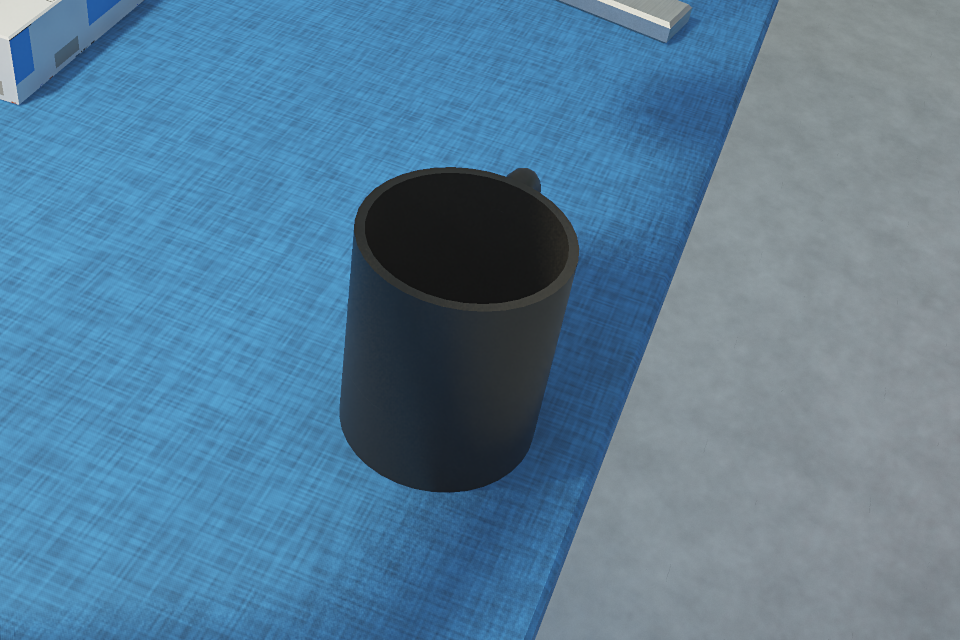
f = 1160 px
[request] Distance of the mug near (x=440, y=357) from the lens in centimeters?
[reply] 32.1cm.
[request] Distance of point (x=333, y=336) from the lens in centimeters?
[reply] 40.4cm.
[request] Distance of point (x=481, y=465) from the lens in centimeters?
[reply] 35.6cm.
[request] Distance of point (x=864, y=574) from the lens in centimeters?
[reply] 114.2cm.
